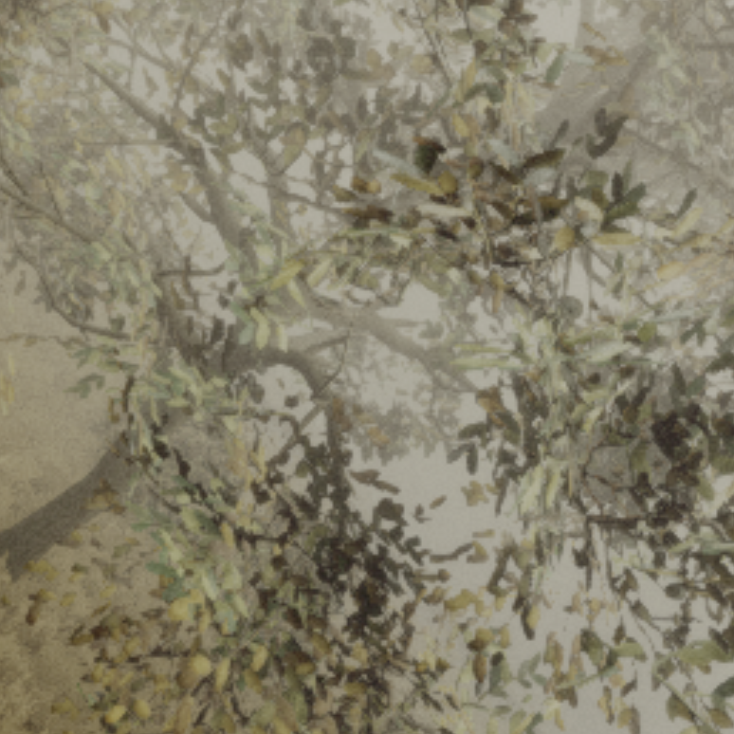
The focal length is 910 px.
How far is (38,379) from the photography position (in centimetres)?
1676

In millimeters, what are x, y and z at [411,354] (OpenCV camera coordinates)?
(671, -250, 12310)

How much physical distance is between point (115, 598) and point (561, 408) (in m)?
10.3

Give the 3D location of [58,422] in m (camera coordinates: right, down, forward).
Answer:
(-5.06, 0.78, 16.40)

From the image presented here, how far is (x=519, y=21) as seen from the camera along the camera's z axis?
154 inches

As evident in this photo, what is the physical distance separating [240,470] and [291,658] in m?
1.33

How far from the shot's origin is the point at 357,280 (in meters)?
6.52

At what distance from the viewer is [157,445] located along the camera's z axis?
22.3 ft

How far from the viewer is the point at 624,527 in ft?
17.3

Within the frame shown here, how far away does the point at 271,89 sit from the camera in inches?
288

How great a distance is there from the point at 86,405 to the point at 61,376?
2.56 ft

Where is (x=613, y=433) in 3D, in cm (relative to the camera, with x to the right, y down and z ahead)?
(150, 37, 538)

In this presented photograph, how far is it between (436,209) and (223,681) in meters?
4.03

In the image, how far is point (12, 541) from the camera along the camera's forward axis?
11.0m

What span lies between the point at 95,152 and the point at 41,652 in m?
5.79
